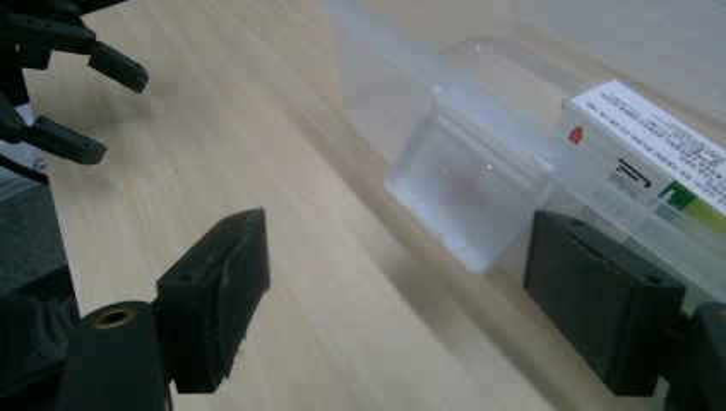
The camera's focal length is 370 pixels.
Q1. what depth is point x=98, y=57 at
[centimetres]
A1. 28.3 centimetres

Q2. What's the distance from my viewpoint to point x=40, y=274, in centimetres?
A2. 95.1 centimetres

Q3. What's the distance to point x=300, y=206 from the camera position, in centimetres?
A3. 25.2 centimetres

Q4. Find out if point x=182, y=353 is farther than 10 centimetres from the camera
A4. No

